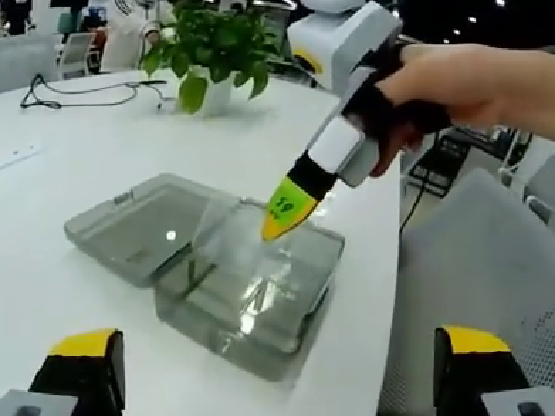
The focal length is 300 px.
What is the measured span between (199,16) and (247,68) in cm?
18.7

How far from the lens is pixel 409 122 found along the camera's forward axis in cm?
19.9

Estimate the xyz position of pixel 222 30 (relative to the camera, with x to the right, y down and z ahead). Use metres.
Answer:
(-0.127, -0.409, 0.595)

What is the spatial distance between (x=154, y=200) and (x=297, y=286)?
18.3 centimetres

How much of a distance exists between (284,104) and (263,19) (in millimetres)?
467

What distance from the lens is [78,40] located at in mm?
2016

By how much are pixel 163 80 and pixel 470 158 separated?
268.5 cm

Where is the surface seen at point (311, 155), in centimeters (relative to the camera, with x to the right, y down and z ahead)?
(2.1, -3.2, 18.1)

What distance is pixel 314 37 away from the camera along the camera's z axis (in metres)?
0.182

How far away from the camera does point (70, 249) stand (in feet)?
0.810

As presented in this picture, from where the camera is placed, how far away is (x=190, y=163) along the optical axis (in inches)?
18.63

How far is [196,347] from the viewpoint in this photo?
20.7 centimetres

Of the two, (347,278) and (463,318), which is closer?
(463,318)

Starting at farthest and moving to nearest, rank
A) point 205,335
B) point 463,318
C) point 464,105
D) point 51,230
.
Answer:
point 51,230 → point 463,318 → point 205,335 → point 464,105

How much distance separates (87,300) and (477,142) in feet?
10.283

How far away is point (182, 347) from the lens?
0.666 ft

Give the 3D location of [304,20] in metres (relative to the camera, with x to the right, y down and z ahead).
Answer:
(0.020, -0.136, 0.187)

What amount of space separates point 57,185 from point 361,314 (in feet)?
1.344

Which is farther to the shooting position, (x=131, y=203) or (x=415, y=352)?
(x=131, y=203)

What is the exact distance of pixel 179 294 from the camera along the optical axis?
24.2 cm

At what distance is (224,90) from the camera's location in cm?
71.6

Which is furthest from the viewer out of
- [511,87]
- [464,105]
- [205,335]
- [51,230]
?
[51,230]

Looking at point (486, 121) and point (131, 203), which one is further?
point (131, 203)
